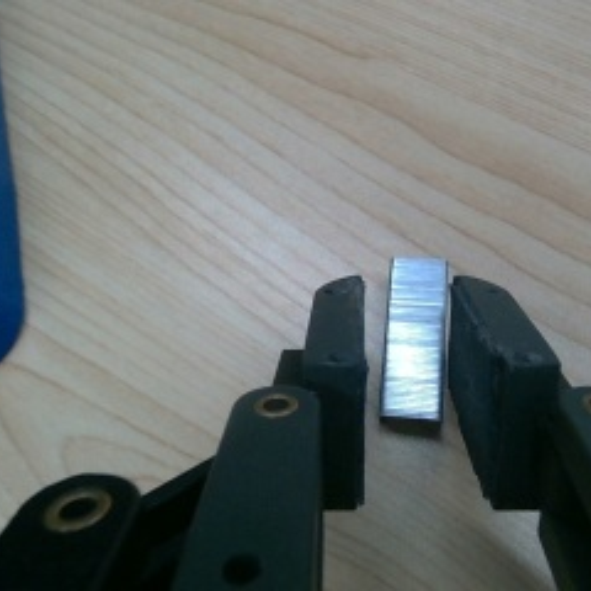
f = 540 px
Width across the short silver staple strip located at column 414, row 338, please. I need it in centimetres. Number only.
1.1

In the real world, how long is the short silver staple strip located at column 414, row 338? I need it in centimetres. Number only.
3.0

